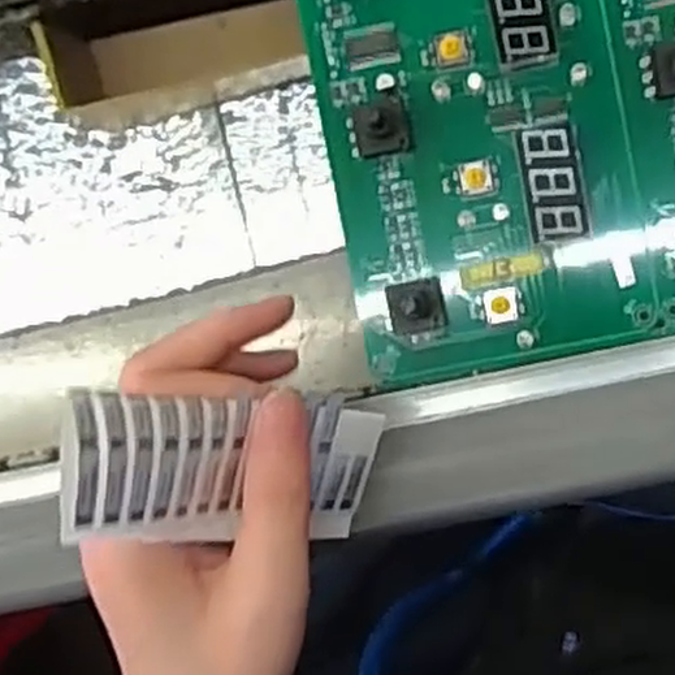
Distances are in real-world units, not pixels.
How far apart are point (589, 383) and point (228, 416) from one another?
124 mm

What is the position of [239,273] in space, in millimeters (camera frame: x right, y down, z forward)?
(-42, -28, 450)

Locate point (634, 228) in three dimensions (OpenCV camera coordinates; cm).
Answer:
(10.0, -3.7, 31.9)

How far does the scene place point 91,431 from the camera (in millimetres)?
244

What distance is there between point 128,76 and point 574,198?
0.749ft

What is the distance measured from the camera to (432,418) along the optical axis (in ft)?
1.061

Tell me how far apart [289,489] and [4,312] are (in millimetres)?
252

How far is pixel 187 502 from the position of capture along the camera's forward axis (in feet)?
0.859

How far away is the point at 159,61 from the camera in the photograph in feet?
1.481

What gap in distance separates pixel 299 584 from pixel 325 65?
0.175 meters

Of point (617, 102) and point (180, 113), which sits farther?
point (180, 113)

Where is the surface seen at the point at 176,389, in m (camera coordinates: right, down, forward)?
(-0.041, 0.014, 0.265)

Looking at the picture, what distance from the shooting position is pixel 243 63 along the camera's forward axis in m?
0.444

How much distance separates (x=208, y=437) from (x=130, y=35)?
10.13 inches

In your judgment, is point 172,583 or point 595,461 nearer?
point 172,583

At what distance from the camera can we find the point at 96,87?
452mm

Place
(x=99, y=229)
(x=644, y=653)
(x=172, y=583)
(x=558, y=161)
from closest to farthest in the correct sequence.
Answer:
(x=172, y=583) < (x=558, y=161) < (x=644, y=653) < (x=99, y=229)

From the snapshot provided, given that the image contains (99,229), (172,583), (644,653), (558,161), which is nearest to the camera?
(172,583)

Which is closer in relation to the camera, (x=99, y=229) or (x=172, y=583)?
(x=172, y=583)

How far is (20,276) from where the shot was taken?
18.46 inches

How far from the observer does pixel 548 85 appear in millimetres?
324

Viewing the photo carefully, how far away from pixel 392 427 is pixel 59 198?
0.220 meters

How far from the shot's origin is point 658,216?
317 millimetres
